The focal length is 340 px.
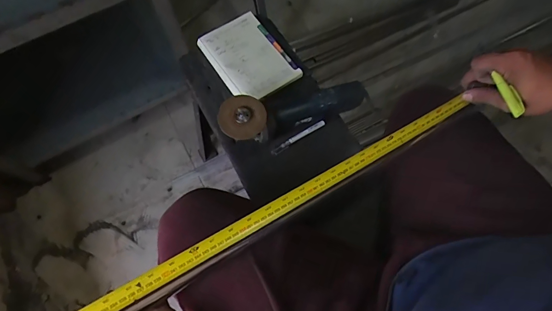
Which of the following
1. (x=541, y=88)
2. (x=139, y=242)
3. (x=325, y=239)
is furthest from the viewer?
(x=139, y=242)

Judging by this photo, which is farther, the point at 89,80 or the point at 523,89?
the point at 89,80

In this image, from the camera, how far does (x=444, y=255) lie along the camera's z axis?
428mm

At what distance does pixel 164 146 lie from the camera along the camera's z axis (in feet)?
3.696

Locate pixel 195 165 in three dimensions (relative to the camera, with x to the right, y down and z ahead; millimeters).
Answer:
(-265, 34, 1132)

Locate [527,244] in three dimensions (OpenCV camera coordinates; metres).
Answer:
(0.268, 0.094, 0.366)

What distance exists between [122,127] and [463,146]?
3.262 ft

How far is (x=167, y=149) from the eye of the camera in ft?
3.692

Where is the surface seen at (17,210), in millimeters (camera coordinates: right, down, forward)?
(-800, 171, 1061)

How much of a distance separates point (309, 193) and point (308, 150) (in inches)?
11.34

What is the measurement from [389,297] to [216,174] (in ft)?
2.460

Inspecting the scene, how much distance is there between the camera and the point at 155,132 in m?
1.125

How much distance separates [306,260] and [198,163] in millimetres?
740

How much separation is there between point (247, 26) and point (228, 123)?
0.900 ft

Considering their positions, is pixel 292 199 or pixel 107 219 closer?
pixel 292 199

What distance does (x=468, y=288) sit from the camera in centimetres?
33.2

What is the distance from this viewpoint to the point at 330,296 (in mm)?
425

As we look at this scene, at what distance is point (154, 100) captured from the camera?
1066 mm

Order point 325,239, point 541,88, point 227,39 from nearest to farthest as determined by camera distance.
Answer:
point 541,88
point 325,239
point 227,39

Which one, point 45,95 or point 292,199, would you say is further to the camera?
point 45,95

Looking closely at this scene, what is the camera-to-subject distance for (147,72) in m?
1.057

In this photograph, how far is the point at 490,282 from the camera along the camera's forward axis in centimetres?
32.0

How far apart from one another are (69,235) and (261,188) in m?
0.715
